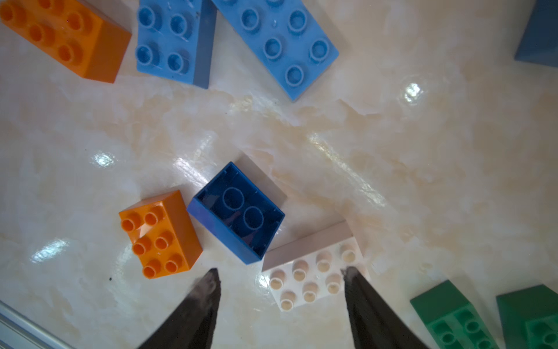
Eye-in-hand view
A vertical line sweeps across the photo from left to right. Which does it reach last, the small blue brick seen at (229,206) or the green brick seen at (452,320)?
the green brick
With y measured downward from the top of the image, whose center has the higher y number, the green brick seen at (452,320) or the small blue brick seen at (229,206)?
the green brick
